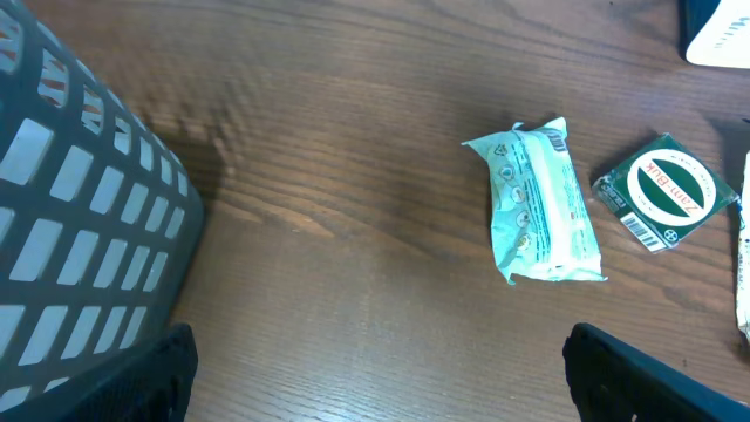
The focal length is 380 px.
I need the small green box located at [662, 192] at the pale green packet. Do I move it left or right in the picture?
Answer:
Left.
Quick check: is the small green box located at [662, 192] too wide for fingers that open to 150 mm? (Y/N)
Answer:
N.
